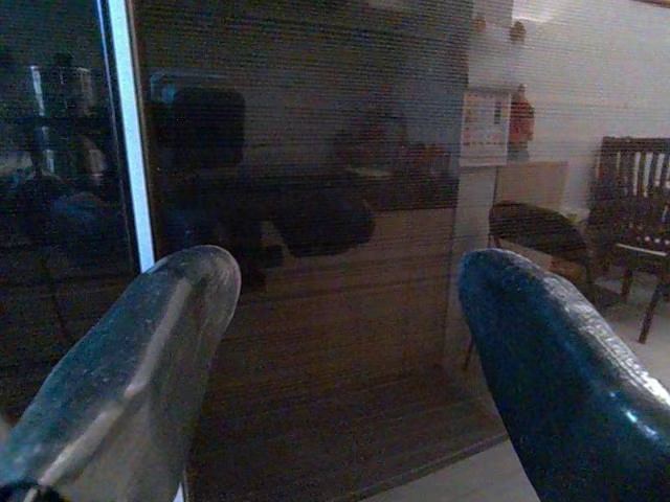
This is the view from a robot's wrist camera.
distance from camera to the surface at [598, 383]? Answer in a sentence.
=> From the lens, the surface at [598, 383] is about 5.6 centimetres away.
What's the depth of the surface at [166, 313] in this frame? Answer in a sentence.
=> The distance between the camera and the surface at [166, 313] comes out to 6.5 centimetres.
Of the surface at [43, 409] and the surface at [213, 319], which one is farther from the camera? Answer in a sentence.
=> Checking the surface at [213, 319] against the surface at [43, 409], the farther from the camera turns out to be the surface at [213, 319].
i need the depth for the surface at [570, 334]
Answer in a sentence.
=> The range from the camera to the surface at [570, 334] is 6.3 centimetres.
Please determine how far apart the surface at [578, 428] and the surface at [213, 319] are. Answer in a sentence.
=> A string stretched from the surface at [578, 428] to the surface at [213, 319] would measure 6.3 centimetres.
What's the distance to the surface at [541, 451] from the camera position? Answer in a sentence.
=> Looking through the camera, the surface at [541, 451] is about 6.6 centimetres away.
how far away is the surface at [166, 313] from the surface at [570, 334]
Answer in a sentence.
=> The distance of the surface at [570, 334] from the surface at [166, 313] is about 6.1 centimetres.
